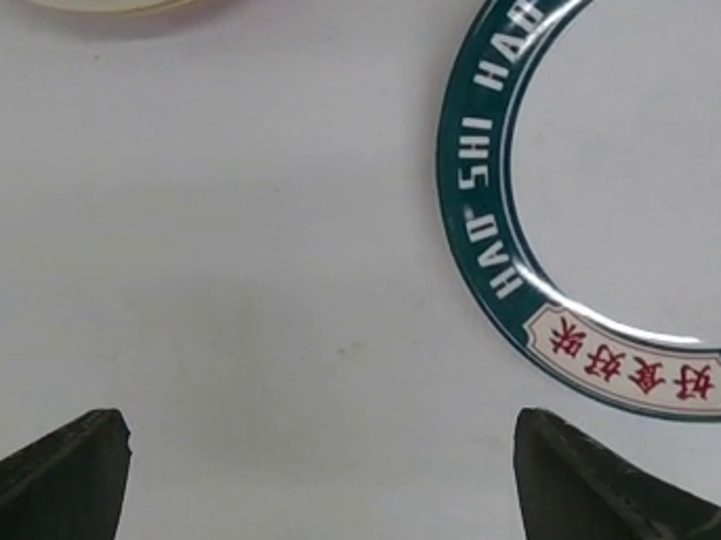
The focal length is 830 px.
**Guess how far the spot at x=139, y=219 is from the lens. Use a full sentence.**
The spot at x=139, y=219 sits 351 millimetres from the camera.

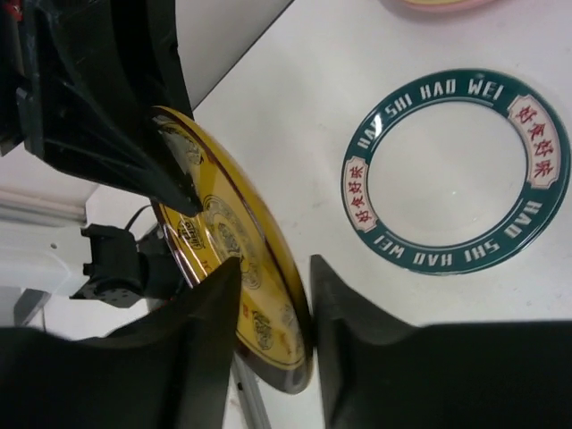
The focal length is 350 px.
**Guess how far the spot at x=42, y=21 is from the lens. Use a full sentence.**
The spot at x=42, y=21 sits 108 millimetres from the camera.

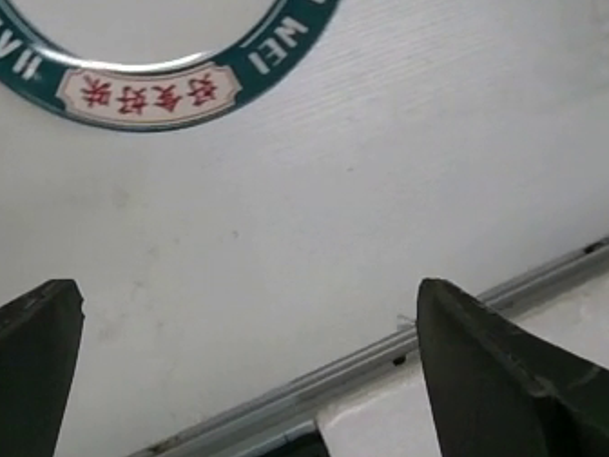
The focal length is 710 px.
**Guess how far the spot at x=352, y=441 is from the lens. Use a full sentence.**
The spot at x=352, y=441 sits 484 millimetres from the camera.

